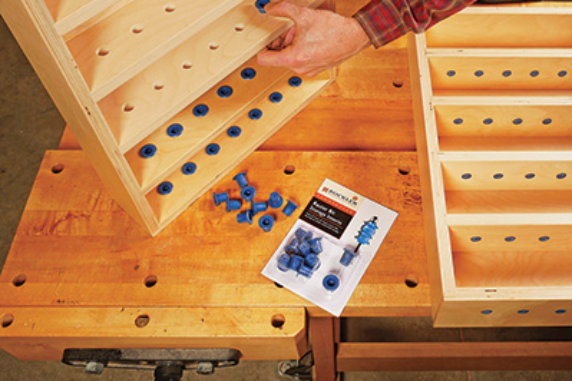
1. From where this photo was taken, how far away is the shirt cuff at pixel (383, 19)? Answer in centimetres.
Looks like 133.3 centimetres.
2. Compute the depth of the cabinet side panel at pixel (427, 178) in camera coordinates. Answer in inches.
53.8 inches from the camera.
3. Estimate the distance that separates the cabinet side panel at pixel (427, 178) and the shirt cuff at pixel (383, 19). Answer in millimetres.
Roughly 255 millimetres.
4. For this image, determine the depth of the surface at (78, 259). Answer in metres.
That's 1.324 metres.
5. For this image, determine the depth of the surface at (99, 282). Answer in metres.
About 1.305 metres.
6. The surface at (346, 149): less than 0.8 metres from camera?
No
